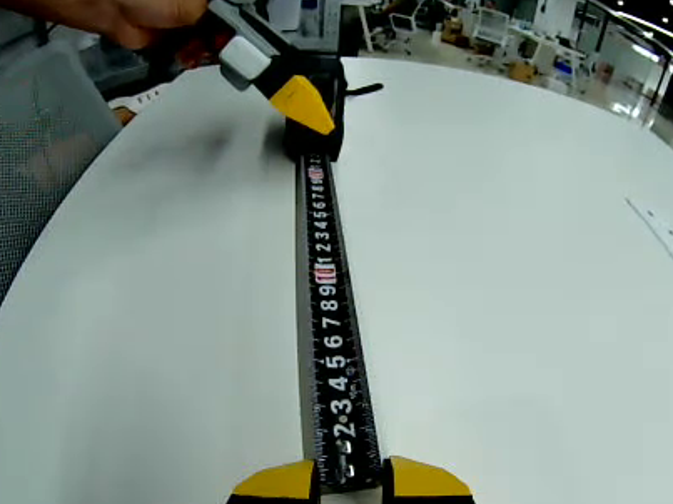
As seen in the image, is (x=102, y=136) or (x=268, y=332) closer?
(x=268, y=332)

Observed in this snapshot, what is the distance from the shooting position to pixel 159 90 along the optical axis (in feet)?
2.78

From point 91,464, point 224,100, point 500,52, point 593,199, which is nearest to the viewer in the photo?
point 91,464

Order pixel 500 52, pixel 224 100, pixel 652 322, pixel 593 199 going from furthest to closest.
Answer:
pixel 500 52
pixel 224 100
pixel 593 199
pixel 652 322

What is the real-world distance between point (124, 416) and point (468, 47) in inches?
206.08

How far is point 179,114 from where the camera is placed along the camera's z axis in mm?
377

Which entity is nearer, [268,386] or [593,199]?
[268,386]

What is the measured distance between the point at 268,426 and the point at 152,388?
59 mm

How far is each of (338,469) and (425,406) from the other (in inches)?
2.16

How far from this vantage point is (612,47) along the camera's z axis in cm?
328.9

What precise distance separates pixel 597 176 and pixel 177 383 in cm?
45.4

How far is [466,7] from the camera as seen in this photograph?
13.050ft

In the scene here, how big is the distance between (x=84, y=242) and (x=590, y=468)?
33.8cm

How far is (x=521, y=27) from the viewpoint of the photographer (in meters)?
3.72

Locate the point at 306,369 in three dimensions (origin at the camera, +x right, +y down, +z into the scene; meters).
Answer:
(-0.014, 0.052, 0.151)

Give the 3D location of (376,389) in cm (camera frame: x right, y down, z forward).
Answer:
(1.7, 6.1, 14.7)

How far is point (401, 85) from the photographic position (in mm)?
464

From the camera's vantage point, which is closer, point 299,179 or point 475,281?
point 475,281

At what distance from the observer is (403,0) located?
3.65 metres

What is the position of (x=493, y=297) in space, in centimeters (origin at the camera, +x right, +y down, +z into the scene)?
(9.0, 2.5, 18.8)

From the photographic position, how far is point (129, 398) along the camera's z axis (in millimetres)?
134

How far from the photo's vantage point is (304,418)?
0.442 ft

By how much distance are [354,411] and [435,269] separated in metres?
0.11
